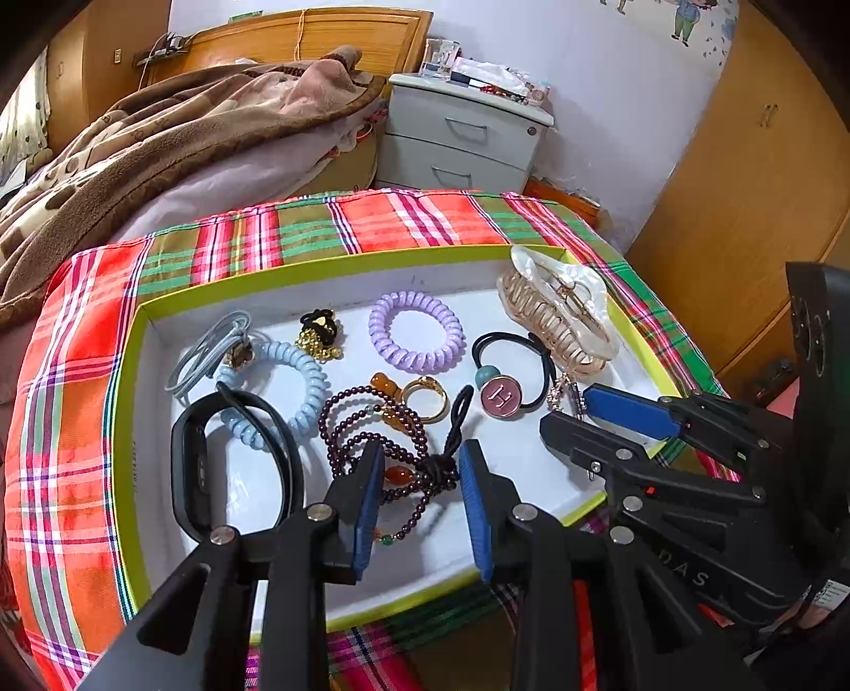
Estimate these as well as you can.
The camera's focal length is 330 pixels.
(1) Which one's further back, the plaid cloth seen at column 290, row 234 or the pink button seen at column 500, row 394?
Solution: I think the plaid cloth.
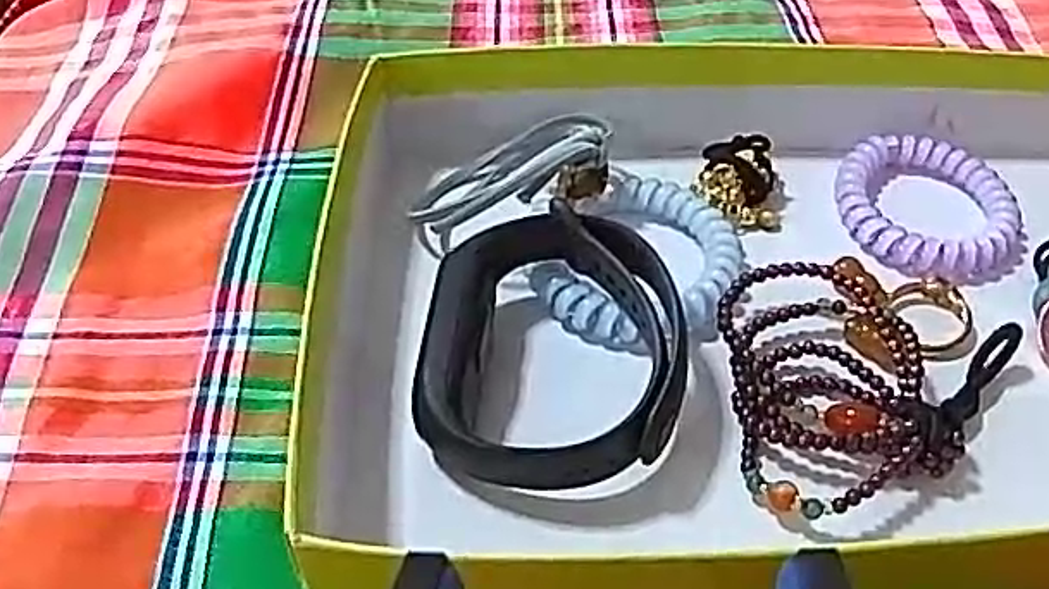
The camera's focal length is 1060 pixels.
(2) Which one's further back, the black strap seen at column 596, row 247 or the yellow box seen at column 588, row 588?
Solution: I think the black strap.
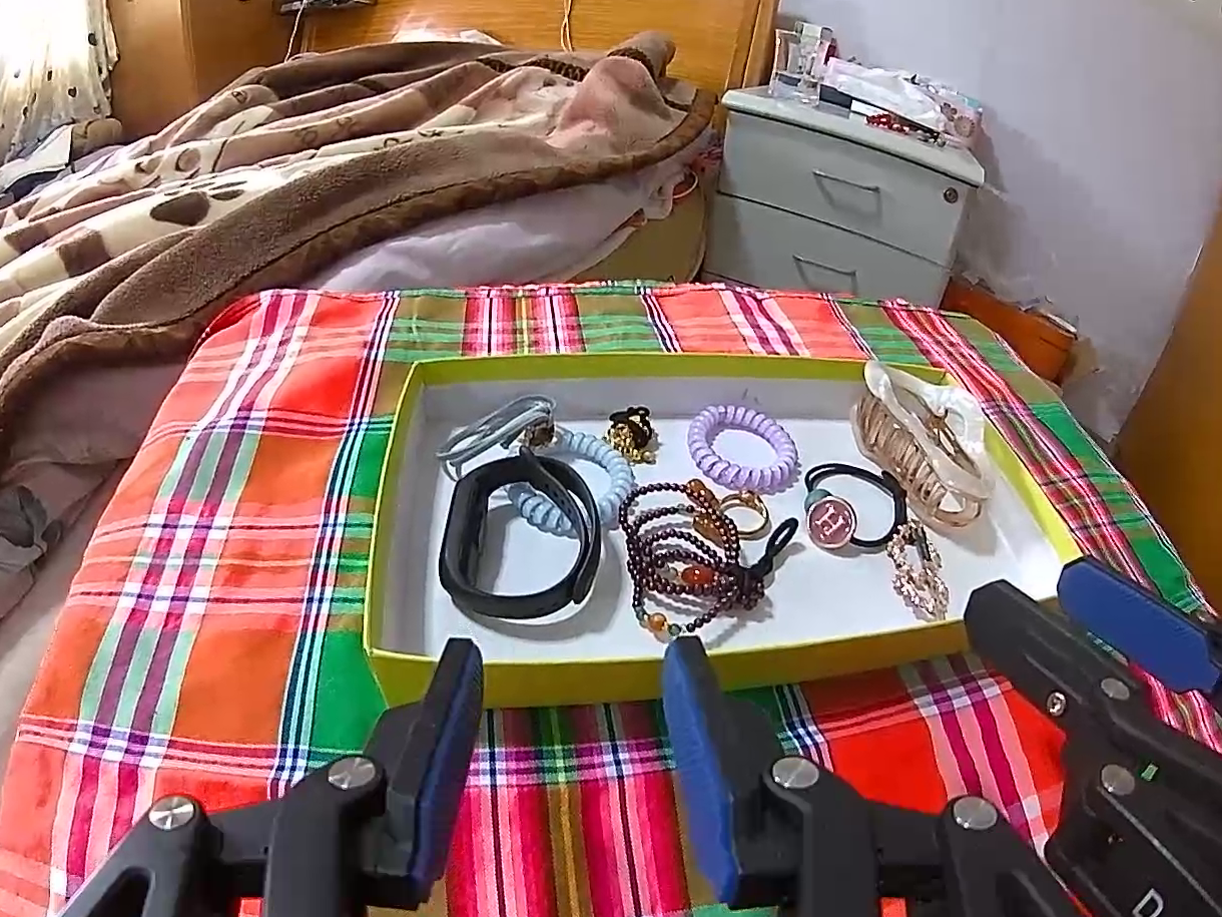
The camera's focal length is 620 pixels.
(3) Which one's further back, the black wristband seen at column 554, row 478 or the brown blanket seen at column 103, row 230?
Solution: I think the brown blanket.
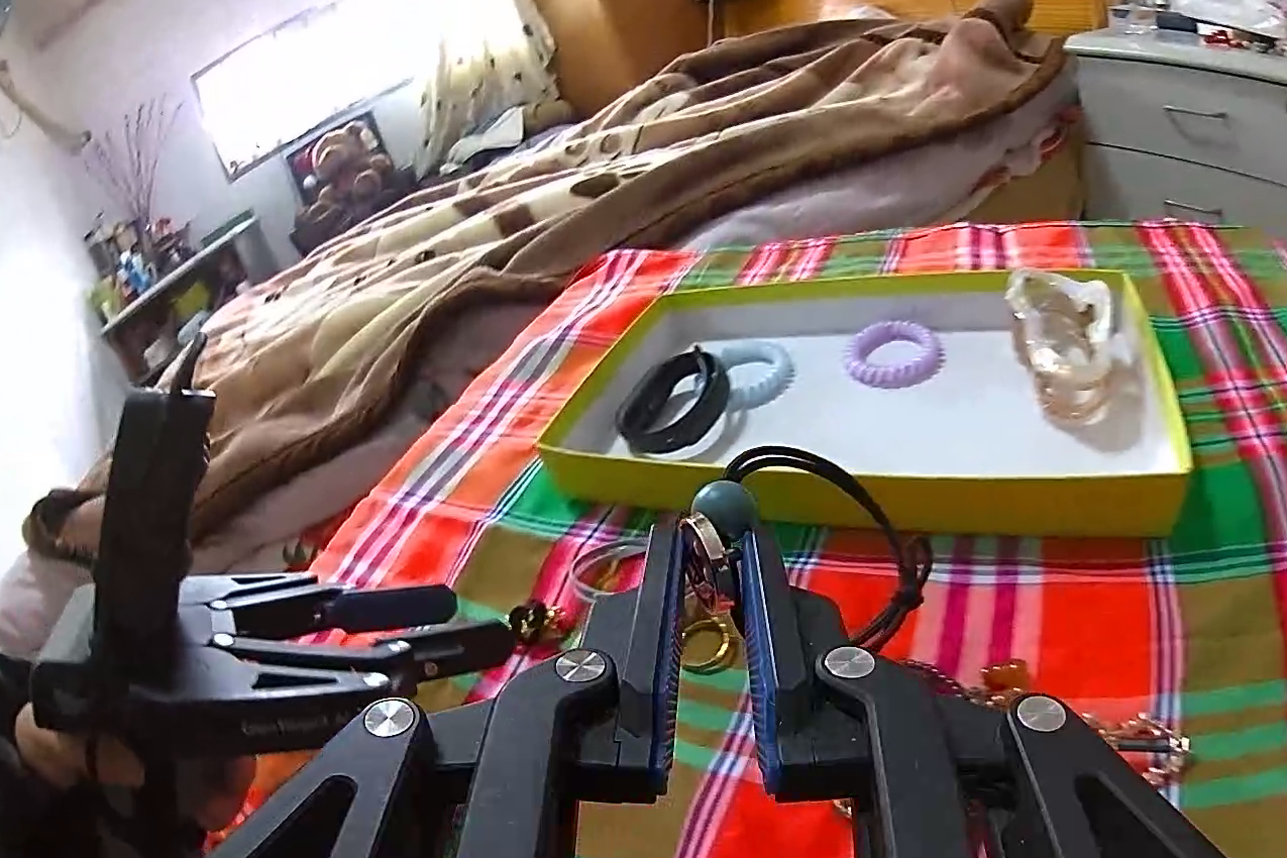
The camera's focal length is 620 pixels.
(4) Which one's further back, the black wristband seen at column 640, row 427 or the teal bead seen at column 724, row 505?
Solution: I think the black wristband.
